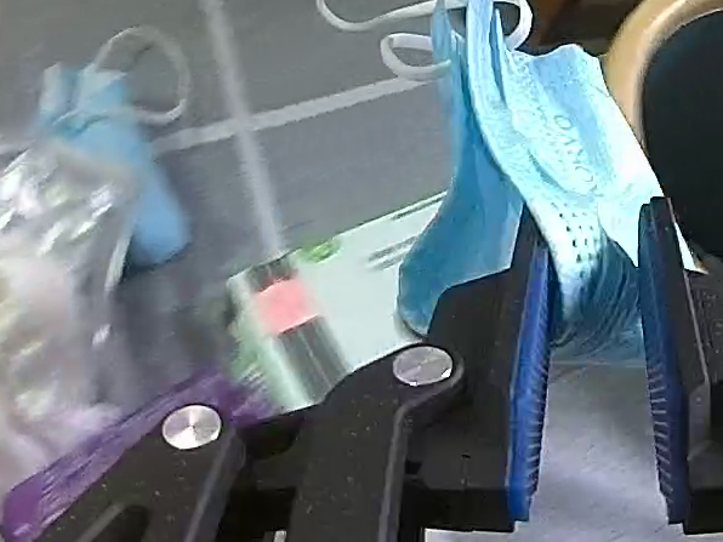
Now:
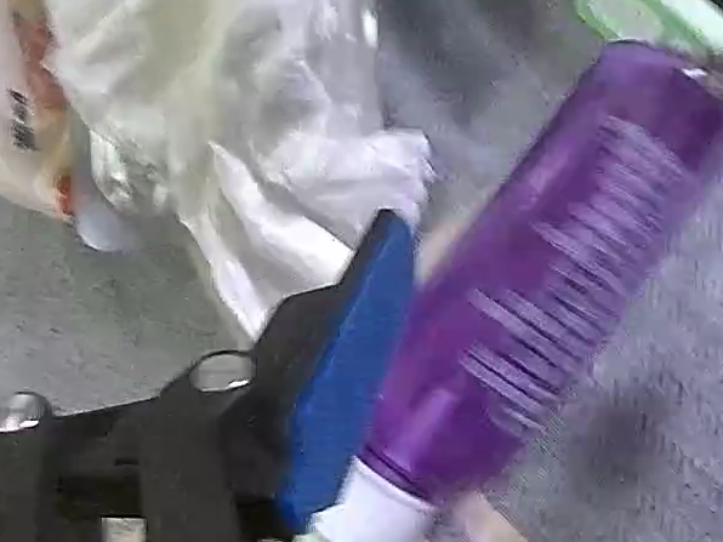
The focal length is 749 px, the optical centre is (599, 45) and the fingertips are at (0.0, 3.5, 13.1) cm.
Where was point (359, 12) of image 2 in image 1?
[92, 332]
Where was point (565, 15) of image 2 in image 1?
[231, 366]
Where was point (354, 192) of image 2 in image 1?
[64, 432]
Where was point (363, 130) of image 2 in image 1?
[78, 402]
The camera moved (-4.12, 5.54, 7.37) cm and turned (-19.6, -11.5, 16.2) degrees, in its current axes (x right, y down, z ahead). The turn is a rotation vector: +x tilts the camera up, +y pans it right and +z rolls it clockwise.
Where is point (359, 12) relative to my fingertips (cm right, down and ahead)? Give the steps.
Match in image 1: (92, 332)
Lens distortion: too large to triangulate
Depth by eye ≈ 14.3 cm
Right of the camera = (x − centre x) × depth / focal length = (359 − 599) × 14.3 / 749 = -4.6 cm
Down from the camera = (y − centre y) × depth / focal length = (12 − 45) × 14.3 / 749 = -0.6 cm
From the fingertips = (right, down, depth) − fingertips = (-4.6, -0.6, 14.3) − (0.0, 3.5, 13.1) = (-4.6, -4.1, 1.2) cm
Is that point where the fingertips would close? no
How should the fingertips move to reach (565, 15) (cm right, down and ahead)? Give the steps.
Match in image 1: (231, 366)
Lens distortion: too large to triangulate
Depth by eye ≈ 17.1 cm
Right of the camera = (x − centre x) × depth / focal length = (565 − 599) × 17.1 / 749 = -0.8 cm
Down from the camera = (y − centre y) × depth / focal length = (15 − 45) × 17.1 / 749 = -0.7 cm
From the fingertips = (right, down, depth) − fingertips = (-0.8, -0.7, 17.1) − (0.0, 3.5, 13.1) = (-0.8, -4.2, 4.0) cm
Is that point where the fingertips would close? no
